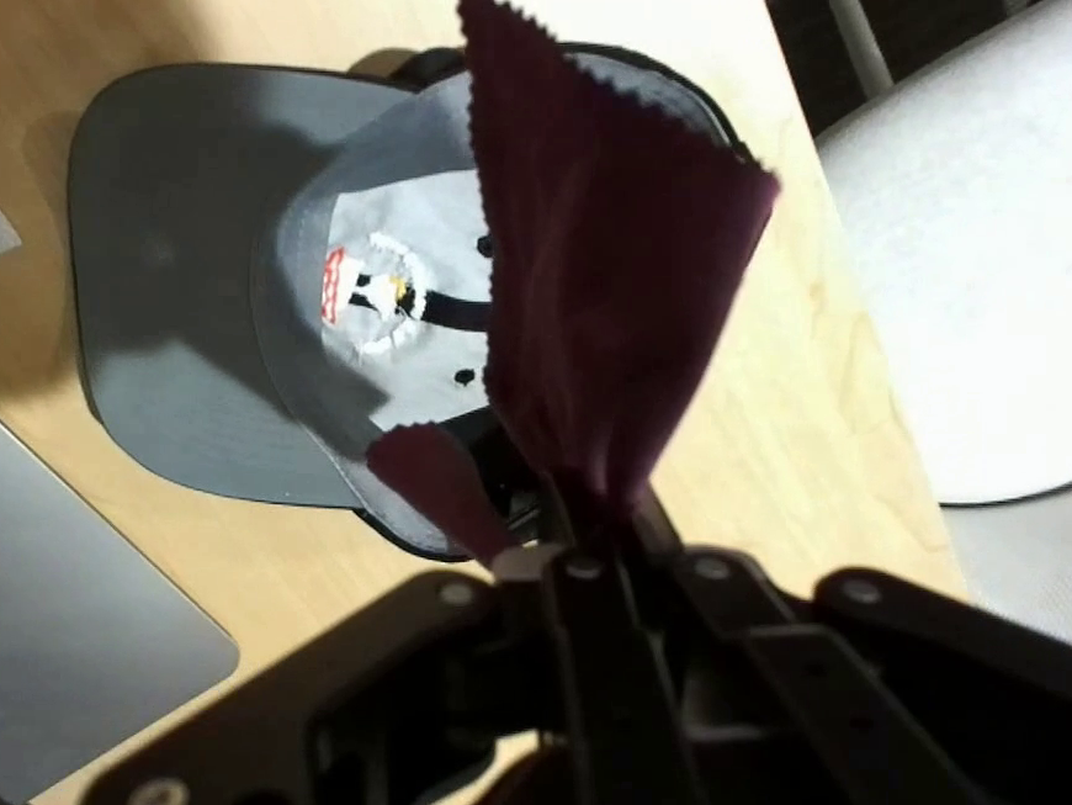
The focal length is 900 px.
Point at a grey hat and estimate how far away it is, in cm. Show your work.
Position in the image: (279, 213)
Endpoints: (272, 502), (283, 69)
Size in the image = sqrt((283 - 272)^2 + (502 - 69)^2) = 433 px
Physical size: about 16.4 cm
Depth = focal length * physical size / size in the image = 900 * 16.4 / 433 = 34.1 cm
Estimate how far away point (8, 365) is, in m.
0.373
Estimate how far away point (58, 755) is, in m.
0.468
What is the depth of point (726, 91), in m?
0.355
